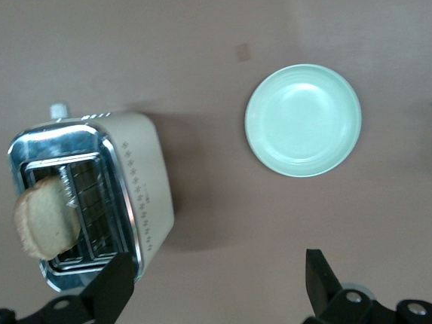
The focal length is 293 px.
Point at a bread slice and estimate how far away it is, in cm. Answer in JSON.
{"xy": [45, 219], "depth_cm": 37.4}
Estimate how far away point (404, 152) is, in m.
0.537
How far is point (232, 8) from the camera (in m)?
0.508
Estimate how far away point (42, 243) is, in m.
0.366
